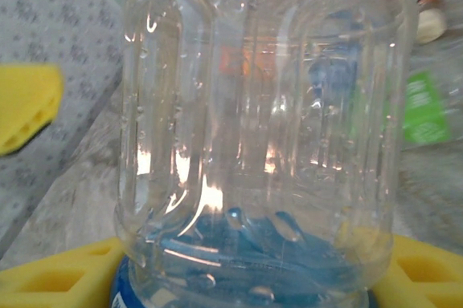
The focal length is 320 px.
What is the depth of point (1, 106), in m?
0.18
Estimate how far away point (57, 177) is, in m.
0.65
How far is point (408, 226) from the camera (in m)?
0.26
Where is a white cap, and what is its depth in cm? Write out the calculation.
Location: (432, 26)
Endpoints: (431, 9), (431, 41)
Apparent size = 41 - 9 = 32 px
Real size: about 3.3 cm
Depth = focal length * real size / apparent size = 320 * 3.3 / 32 = 33.0 cm
